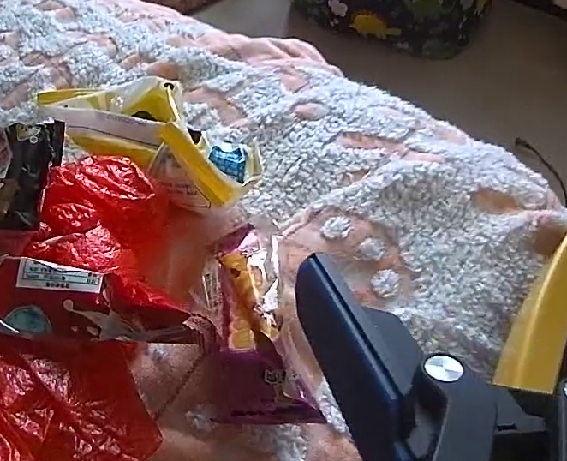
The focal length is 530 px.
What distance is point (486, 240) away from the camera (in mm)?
208

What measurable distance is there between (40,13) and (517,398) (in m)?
0.371

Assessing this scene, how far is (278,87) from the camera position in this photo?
0.266m

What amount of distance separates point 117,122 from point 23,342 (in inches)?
4.60

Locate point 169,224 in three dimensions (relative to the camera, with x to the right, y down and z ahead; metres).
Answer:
(-0.046, -0.002, 0.209)

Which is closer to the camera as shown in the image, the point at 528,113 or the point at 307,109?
the point at 307,109

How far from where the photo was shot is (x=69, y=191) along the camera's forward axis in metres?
0.171

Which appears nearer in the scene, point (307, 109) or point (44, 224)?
point (44, 224)

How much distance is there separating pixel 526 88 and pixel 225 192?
1.020 m

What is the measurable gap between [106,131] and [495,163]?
184mm

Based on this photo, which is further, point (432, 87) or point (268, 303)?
point (432, 87)

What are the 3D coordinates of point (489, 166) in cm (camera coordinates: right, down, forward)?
(9.8, -2.5, 23.4)

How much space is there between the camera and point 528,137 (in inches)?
36.87

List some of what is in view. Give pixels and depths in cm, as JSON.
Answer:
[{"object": "yellow bin", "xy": [565, 301], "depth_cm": 15.7}]

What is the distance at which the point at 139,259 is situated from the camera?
0.601ft

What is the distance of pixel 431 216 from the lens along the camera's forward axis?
0.213m

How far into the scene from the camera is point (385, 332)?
0.095m

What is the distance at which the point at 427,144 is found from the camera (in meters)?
0.240
